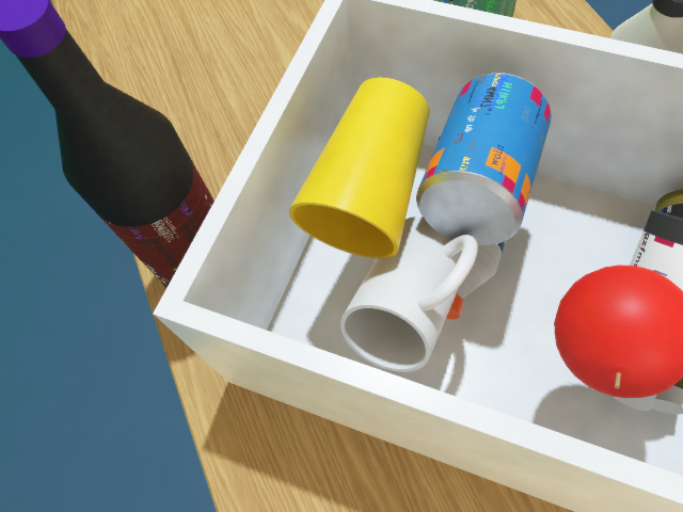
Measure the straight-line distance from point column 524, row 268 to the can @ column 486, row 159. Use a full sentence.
The Euclidean distance from point column 524, row 268 to the can @ column 486, row 159 measures 184 mm.
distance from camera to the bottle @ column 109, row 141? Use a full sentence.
The z-distance from the camera to the bottle @ column 109, row 141 is 353 mm.
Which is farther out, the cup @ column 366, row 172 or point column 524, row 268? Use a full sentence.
For the cup @ column 366, row 172 versus point column 524, row 268, the deeper object is point column 524, row 268.
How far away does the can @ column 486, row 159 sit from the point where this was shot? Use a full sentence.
The z-distance from the camera to the can @ column 486, row 159 is 375 mm.
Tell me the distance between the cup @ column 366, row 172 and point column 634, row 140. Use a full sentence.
The real-world distance between the cup @ column 366, row 172 and point column 634, row 140 is approximately 253 mm.
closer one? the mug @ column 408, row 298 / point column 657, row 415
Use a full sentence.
Weighing the mug @ column 408, row 298 against point column 657, row 415 for camera distance, the nearer is the mug @ column 408, row 298.
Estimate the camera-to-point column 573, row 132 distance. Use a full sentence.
Point column 573, row 132 is at a depth of 498 mm.
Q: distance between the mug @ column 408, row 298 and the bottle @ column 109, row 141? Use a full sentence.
Taking depth into account, the mug @ column 408, row 298 and the bottle @ column 109, row 141 are 207 mm apart.
